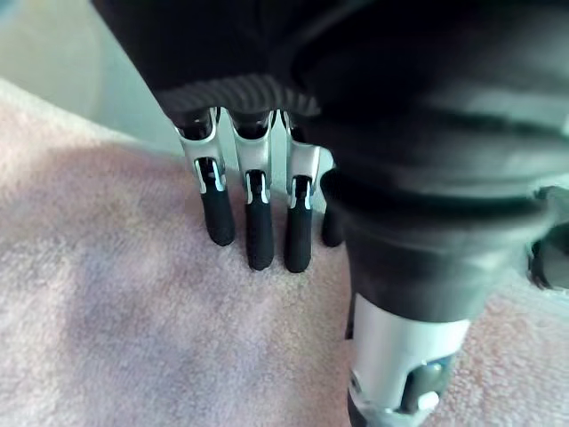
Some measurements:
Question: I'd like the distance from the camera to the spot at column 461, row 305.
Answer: 76 mm

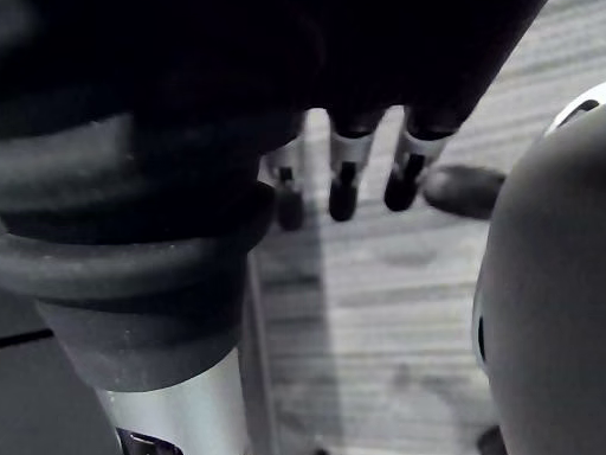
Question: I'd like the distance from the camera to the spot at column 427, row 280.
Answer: 571 mm

